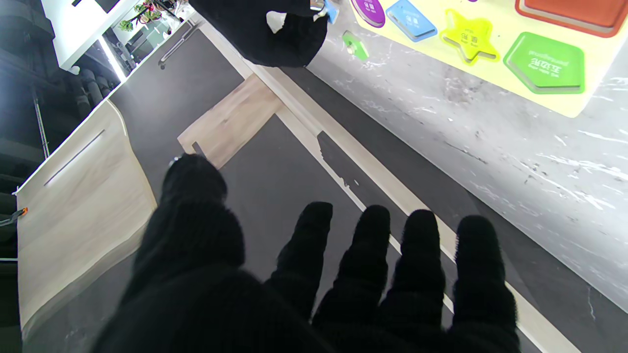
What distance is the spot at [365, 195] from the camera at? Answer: 0.570 m.
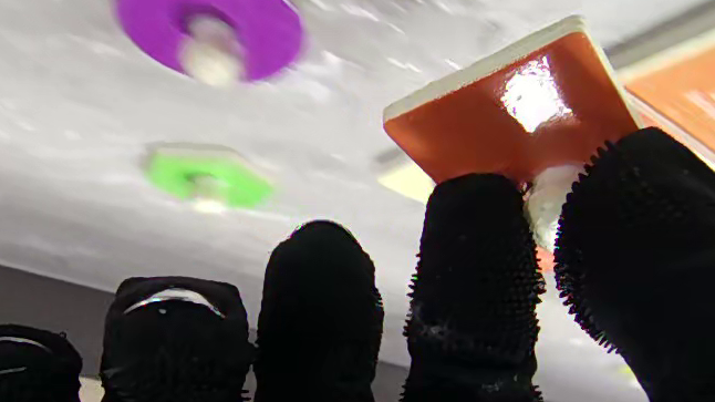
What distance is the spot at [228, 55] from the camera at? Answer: 0.135 m.
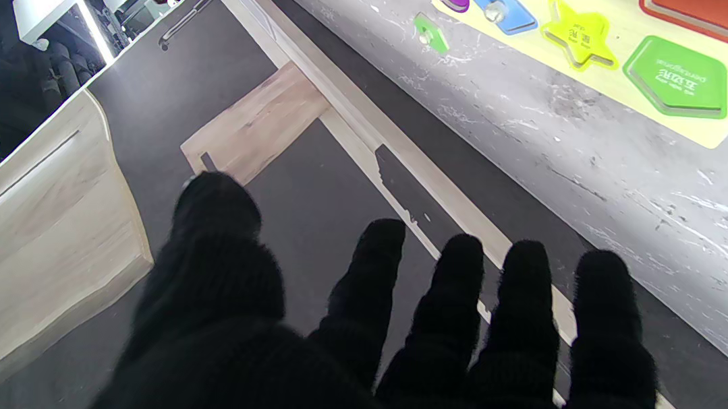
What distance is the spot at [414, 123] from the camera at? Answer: 0.637 m.
